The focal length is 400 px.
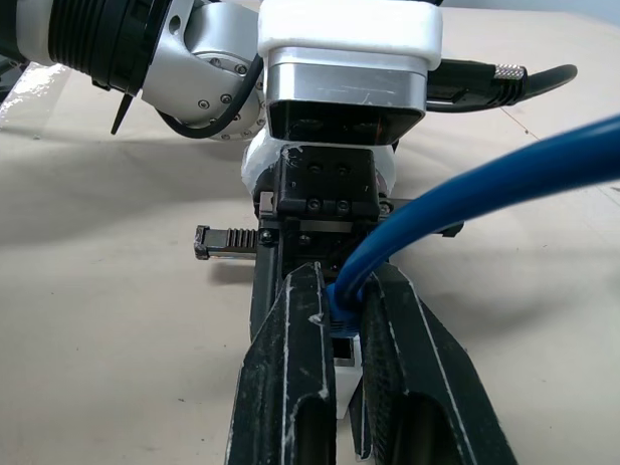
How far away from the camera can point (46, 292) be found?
156mm

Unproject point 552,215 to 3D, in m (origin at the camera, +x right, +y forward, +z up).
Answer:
(0.138, 0.227, 0.010)

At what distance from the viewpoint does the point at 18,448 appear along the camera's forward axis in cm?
11.5

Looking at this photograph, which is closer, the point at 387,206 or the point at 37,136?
the point at 387,206

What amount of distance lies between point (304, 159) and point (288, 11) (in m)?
0.046

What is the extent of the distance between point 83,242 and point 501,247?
0.661ft

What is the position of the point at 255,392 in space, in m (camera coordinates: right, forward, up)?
(-0.008, 0.060, -0.024)

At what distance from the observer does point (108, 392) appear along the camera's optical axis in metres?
0.129

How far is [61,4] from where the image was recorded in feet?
0.503

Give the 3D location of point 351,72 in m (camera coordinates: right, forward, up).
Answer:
(0.010, 0.097, 0.039)

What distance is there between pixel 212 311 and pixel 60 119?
19.0 cm

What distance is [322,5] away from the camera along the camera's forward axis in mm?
93

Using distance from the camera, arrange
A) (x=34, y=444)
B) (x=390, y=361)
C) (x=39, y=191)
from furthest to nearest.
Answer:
(x=39, y=191) > (x=34, y=444) > (x=390, y=361)

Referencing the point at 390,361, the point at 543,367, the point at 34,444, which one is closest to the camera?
the point at 390,361

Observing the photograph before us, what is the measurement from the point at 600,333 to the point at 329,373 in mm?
162

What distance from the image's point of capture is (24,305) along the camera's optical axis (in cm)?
15.0

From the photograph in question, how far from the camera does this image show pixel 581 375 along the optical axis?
15.2 cm

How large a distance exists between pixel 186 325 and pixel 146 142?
13.9 centimetres

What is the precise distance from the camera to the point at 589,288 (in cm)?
18.7

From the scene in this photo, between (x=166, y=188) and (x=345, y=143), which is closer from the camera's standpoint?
(x=345, y=143)

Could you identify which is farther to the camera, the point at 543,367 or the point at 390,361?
the point at 543,367

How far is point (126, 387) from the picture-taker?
0.131 meters

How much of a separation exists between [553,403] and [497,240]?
0.280ft
